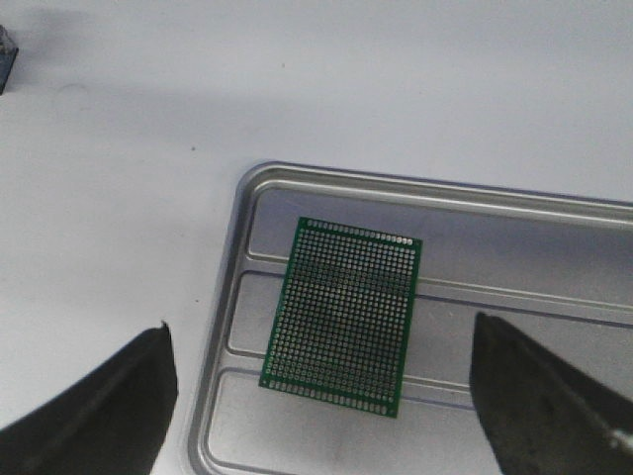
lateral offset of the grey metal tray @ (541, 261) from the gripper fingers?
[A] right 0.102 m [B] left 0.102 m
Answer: [A] right 0.102 m
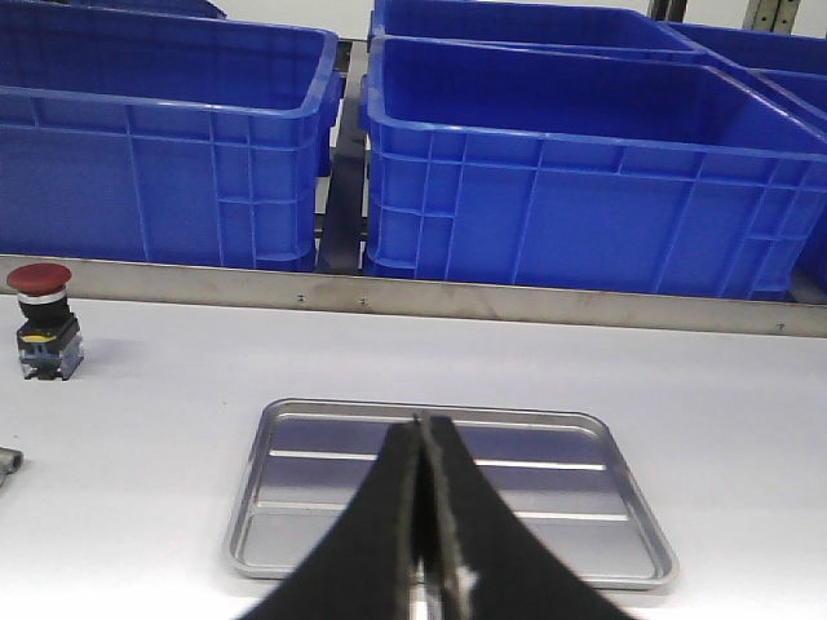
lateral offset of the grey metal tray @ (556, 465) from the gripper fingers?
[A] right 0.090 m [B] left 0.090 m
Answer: [A] right 0.090 m
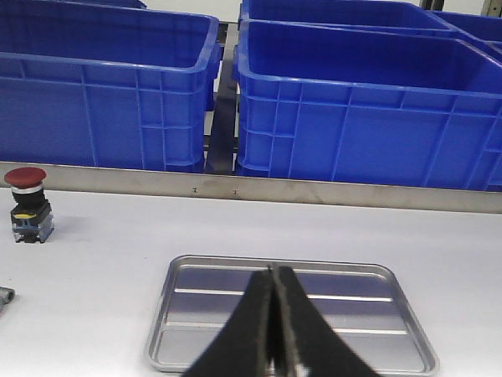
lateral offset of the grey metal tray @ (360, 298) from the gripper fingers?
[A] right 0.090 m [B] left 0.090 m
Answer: [A] right 0.090 m
